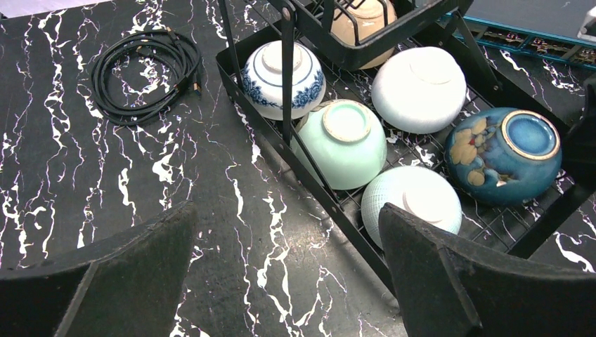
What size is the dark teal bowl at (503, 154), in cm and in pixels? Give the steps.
Physical span ≈ 11.0 cm
Edge pixels: (503, 107), (503, 205)
Apparent span = 205 − 107 = 98 px
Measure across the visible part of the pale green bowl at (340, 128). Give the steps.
Physical span ≈ 8.8 cm
Edge pixels: (315, 161), (379, 122)
Apparent span = √((379 − 315)² + (161 − 122)²) = 75 px
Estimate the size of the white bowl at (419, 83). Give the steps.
Physical span ≈ 10.9 cm
Edge pixels: (389, 59), (451, 121)
Apparent span = √((451 − 389)² + (121 − 59)²) = 88 px
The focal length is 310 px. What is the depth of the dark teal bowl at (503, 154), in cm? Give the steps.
Depth = focal length × physical span ÷ apparent span = 310 × 11.0 ÷ 98 = 34.8 cm
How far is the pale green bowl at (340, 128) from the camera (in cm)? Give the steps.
Depth = focal length × physical span ÷ apparent span = 310 × 8.8 ÷ 75 = 36.4 cm
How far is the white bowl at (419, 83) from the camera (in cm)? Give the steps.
Depth = focal length × physical span ÷ apparent span = 310 × 10.9 ÷ 88 = 38.4 cm
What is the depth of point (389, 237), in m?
0.13
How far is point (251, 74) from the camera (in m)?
0.37
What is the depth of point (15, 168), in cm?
40.5
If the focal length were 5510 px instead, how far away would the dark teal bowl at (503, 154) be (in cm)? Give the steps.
Depth = focal length × physical span ÷ apparent span = 5510 × 11.0 ÷ 98 = 618.5 cm
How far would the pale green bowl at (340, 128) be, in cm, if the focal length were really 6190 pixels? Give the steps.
Depth = focal length × physical span ÷ apparent span = 6190 × 8.8 ÷ 75 = 726.3 cm
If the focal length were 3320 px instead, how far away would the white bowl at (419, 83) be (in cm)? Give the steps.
Depth = focal length × physical span ÷ apparent span = 3320 × 10.9 ÷ 88 = 411.2 cm
